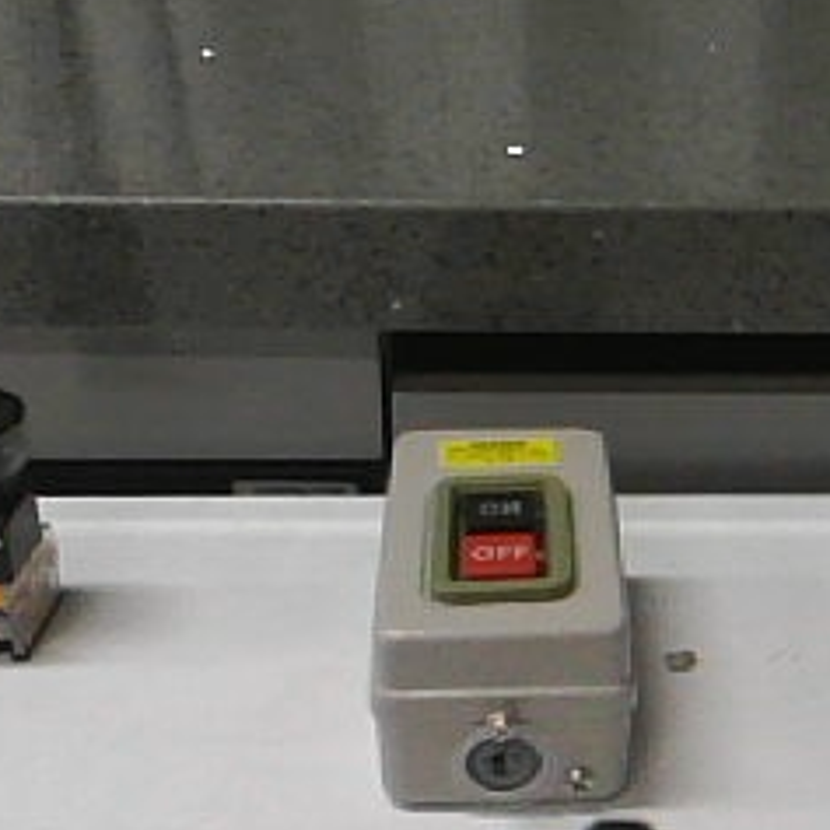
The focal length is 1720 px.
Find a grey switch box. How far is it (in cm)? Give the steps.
Location: (506, 628)
Endpoints: (376, 619), (628, 619)
Size in the image = 628 − 376 = 252 px
Physical size ≈ 5.6 cm
Depth = focal length × physical size ÷ size in the image = 1720 × 5.6 ÷ 252 = 38.2 cm
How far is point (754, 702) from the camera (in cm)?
43.7
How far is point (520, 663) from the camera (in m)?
0.377
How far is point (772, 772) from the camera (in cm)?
41.1
